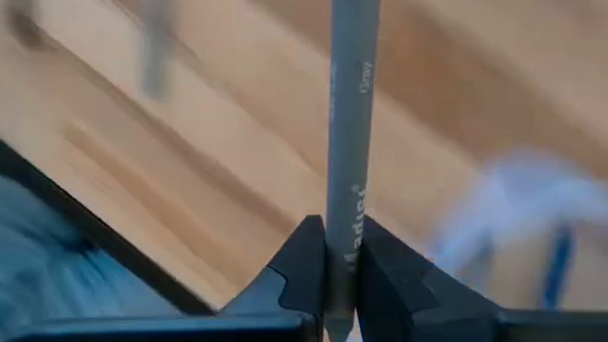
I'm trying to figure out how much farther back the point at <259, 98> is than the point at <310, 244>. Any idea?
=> ~13.3 cm
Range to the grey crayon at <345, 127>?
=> ~7.7 cm
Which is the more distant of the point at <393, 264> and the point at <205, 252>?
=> The point at <205, 252>
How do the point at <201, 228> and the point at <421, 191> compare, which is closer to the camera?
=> The point at <421, 191>
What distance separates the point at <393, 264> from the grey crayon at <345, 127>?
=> ~2.8 cm
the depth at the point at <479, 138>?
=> ~19.3 cm
